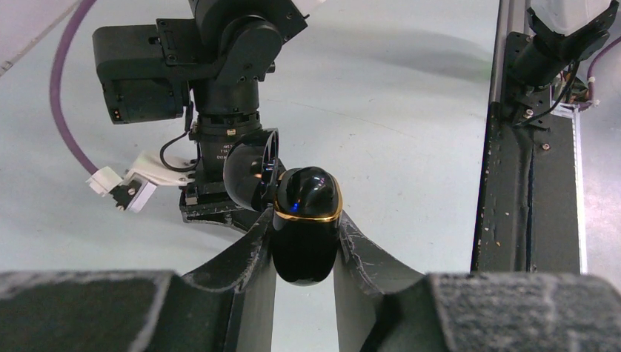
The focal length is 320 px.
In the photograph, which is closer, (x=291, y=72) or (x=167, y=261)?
(x=167, y=261)

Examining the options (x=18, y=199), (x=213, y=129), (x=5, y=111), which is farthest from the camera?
(x=5, y=111)

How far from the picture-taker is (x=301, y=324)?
33.8 cm

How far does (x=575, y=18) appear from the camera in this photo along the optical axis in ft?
1.195

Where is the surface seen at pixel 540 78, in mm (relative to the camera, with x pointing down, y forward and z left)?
(-145, 471, -344)

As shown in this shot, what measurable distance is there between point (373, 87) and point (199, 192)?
32.7 cm

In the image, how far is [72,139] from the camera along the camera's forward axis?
1.403 ft

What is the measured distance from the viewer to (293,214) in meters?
0.095

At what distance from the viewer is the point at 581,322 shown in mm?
31

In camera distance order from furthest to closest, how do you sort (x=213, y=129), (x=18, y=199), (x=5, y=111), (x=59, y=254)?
(x=5, y=111)
(x=18, y=199)
(x=59, y=254)
(x=213, y=129)

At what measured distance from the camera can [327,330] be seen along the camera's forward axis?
1.104 feet

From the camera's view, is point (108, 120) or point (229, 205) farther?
point (108, 120)

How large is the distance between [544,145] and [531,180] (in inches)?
2.57

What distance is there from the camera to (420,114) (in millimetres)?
474

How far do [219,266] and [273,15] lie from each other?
18.5cm

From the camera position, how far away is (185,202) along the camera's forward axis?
0.921ft

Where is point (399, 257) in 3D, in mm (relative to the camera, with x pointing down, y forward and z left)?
(96, 375, -106)

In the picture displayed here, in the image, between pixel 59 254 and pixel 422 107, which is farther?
pixel 422 107

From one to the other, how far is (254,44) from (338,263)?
17.6 centimetres

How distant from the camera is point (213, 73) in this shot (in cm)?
23.9

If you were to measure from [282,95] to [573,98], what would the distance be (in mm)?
457

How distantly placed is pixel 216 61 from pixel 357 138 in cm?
25.9

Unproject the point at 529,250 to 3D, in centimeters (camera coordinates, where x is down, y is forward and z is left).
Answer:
(9.1, 38.2, -26.6)
